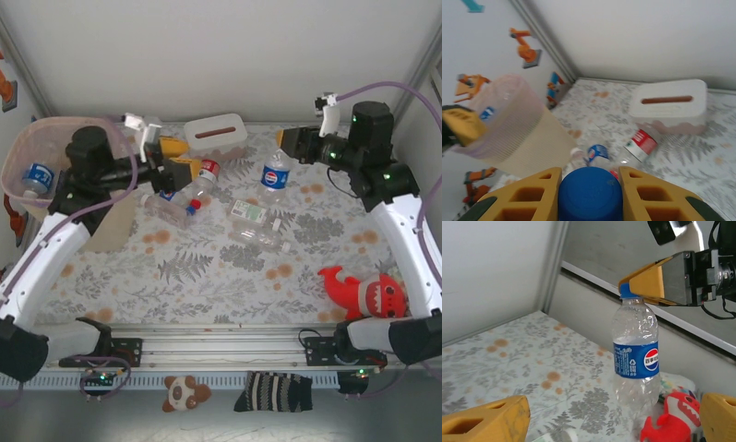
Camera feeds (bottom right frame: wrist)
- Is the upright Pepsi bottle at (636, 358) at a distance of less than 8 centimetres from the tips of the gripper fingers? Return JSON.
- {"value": false}
